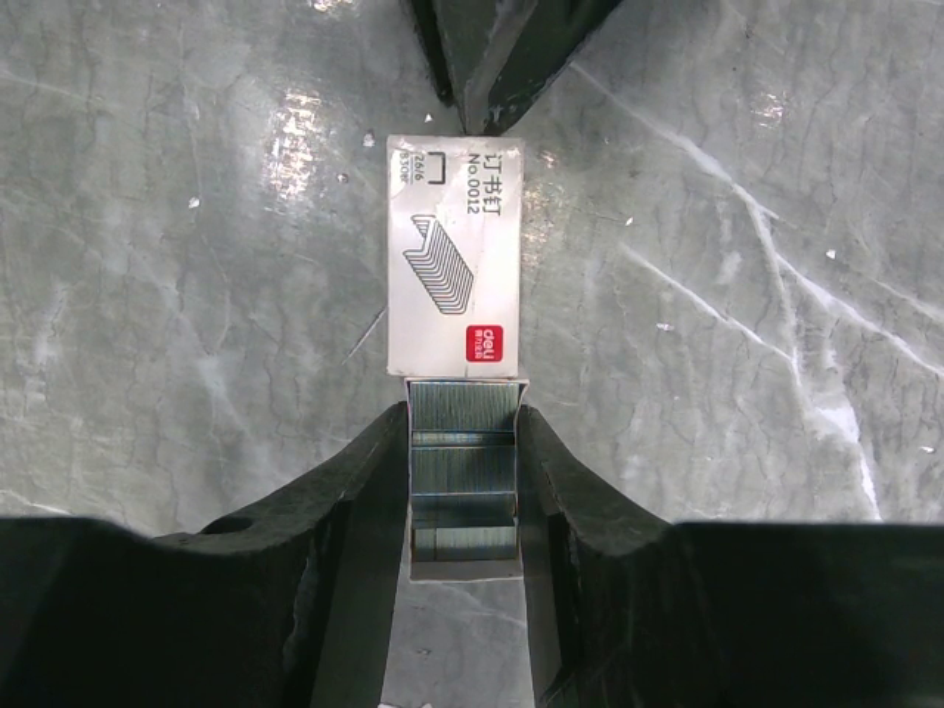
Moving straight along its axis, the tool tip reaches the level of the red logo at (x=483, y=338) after 11 mm.
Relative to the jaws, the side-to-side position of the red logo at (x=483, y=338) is 5 mm right.
